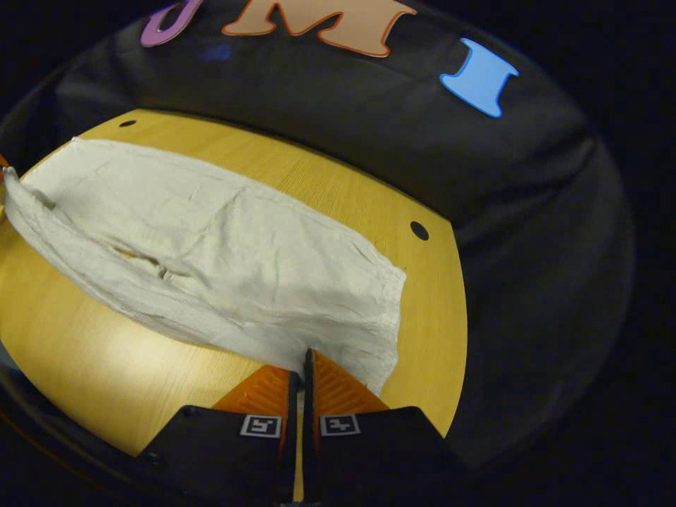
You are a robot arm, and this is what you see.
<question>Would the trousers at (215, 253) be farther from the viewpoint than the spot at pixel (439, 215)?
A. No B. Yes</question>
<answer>A</answer>
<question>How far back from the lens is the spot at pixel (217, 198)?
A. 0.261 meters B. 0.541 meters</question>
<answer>A</answer>
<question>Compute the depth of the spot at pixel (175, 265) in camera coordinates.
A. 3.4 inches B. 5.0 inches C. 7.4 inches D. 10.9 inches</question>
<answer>C</answer>
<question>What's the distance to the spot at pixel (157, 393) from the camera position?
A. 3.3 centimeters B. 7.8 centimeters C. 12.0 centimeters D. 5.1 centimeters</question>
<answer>C</answer>
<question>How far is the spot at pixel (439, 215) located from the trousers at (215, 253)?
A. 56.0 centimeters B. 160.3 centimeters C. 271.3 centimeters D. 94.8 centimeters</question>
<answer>A</answer>
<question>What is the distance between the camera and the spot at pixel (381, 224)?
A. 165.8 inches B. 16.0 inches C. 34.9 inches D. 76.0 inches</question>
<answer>B</answer>
